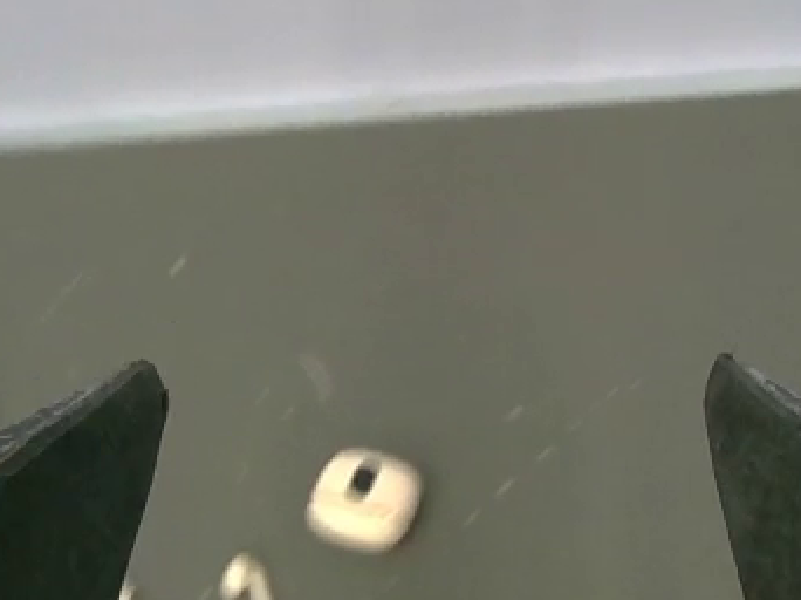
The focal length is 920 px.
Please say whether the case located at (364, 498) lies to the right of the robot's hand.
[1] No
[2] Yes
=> [1] No
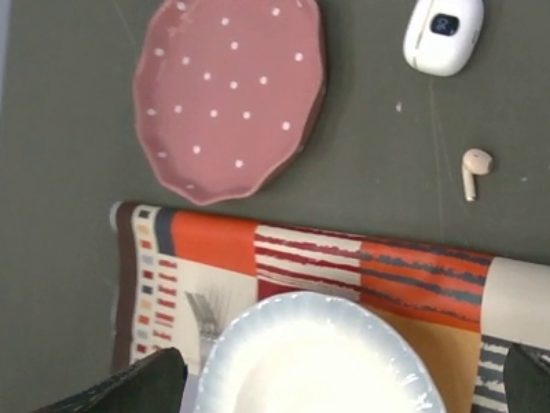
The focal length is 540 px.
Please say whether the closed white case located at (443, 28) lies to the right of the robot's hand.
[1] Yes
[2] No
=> [1] Yes
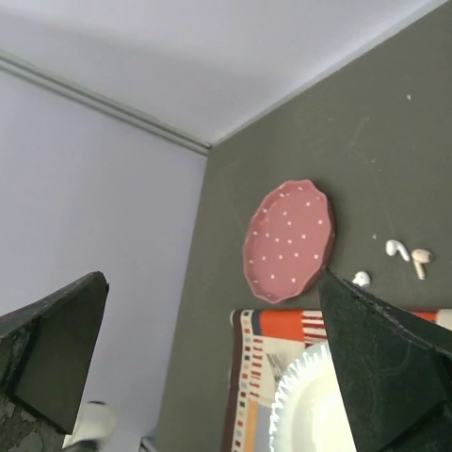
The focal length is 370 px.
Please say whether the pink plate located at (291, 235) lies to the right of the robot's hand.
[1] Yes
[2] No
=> [1] Yes
